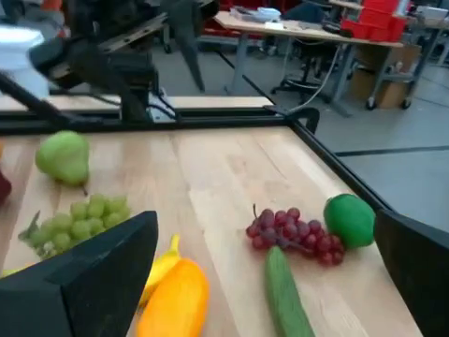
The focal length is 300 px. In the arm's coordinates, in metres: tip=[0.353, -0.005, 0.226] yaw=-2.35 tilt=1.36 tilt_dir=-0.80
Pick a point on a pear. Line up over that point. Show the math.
Pear: pixel (63, 153)
Going straight down, the gripper lands: below the image
Gap right in the image ≈ -0.248 m
Gap up in the image ≈ 0.299 m
Image right, in the arm's axes = (cos(yaw), sin(yaw)) = (cos(-2.35), sin(-2.35)) = (-0.703, -0.711)
Image up, in the arm's axes = (-sin(yaw), cos(yaw)) = (0.711, -0.703)
Move = gap right · image right + gap up · image up = -0.248 · (-0.703, -0.711) + 0.299 · (0.711, -0.703) = (0.387, -0.034) m
New position = tip + move = (0.353, -0.005) + (0.387, -0.034) = (0.740, -0.039) m
Distance to move = √(0.387² + (-0.034)²) = 0.388 m
Lined up before moving (within 0.02 m)? 0.388 ≥ 0.02, so no
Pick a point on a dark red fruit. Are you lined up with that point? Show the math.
Dark red fruit: pixel (294, 213)
Going straight down, the gripper lands: below the image
Gap right in the image ≈ 0.091 m
Gap up in the image ≈ 0.236 m
Image right, in the arm's axes = (cos(yaw), sin(yaw)) = (cos(-2.35), sin(-2.35)) = (-0.703, -0.711)
Image up, in the arm's axes = (-sin(yaw), cos(yaw)) = (0.711, -0.703)
Move = gap right · image right + gap up · image up = 0.091 · (-0.703, -0.711) + 0.236 · (0.711, -0.703) = (0.104, -0.231) m
New position = tip + move = (0.353, -0.005) + (0.104, -0.231) = (0.457, -0.236) m
Distance to move = √(0.104² + (-0.231)²) = 0.253 m
Lined up (within 0.02 m)? 0.253 ≥ 0.02, so no
